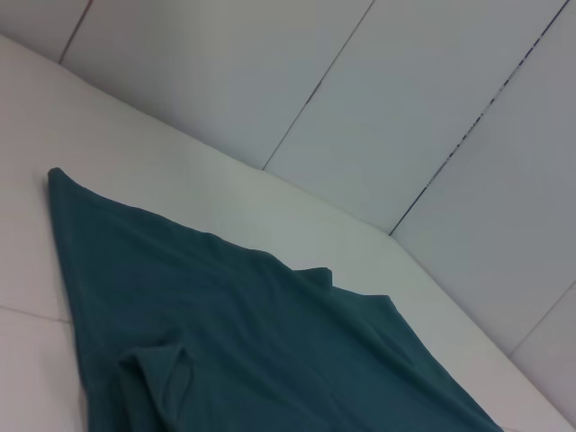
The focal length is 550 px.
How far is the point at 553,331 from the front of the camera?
93.5 cm

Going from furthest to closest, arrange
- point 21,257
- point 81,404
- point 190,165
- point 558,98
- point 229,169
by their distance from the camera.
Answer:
1. point 558,98
2. point 229,169
3. point 190,165
4. point 21,257
5. point 81,404

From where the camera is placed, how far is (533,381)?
931 millimetres

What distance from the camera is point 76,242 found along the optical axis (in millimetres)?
433

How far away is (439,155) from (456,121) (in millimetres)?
78

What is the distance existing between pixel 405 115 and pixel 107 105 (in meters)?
0.589

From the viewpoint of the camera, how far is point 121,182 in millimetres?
598

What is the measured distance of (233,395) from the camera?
39.0cm

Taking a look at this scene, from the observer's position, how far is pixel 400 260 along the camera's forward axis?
3.630 feet

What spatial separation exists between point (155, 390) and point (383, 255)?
763mm

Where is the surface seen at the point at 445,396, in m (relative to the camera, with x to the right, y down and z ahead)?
(0.175, 0.190, 0.595)

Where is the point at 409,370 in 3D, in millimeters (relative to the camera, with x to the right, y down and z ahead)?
(137, 162, 593)

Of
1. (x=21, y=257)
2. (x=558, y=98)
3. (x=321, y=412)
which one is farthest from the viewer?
(x=558, y=98)

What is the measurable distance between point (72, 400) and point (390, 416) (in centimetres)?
30.2

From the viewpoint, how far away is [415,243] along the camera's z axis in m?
1.208

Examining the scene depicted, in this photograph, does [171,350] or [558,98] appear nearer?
[171,350]

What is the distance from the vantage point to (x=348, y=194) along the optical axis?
1153 millimetres

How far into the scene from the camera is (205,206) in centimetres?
68.9

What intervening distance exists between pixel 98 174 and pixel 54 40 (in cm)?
34.7

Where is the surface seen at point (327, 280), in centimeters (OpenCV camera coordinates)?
(5.4, 7.2, 65.5)

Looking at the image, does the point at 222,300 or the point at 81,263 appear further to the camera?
the point at 222,300

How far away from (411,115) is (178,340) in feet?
2.759

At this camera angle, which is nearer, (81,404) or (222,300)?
(81,404)
